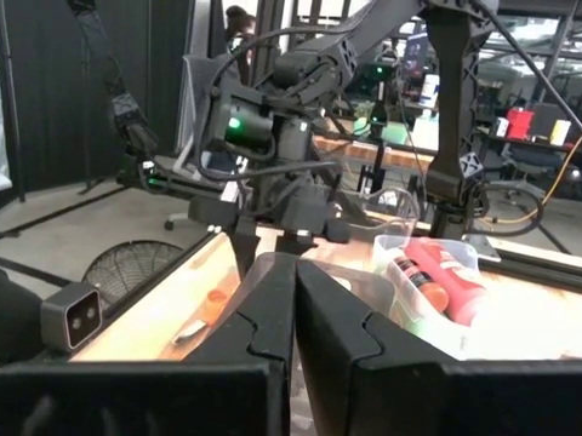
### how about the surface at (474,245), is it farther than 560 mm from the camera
yes

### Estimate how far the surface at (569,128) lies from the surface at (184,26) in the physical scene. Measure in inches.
138.8 in

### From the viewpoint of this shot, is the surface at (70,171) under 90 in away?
no

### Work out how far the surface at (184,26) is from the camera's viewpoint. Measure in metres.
3.492 m

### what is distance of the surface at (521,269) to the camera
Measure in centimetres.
66.1 cm

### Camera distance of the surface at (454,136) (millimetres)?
598 mm

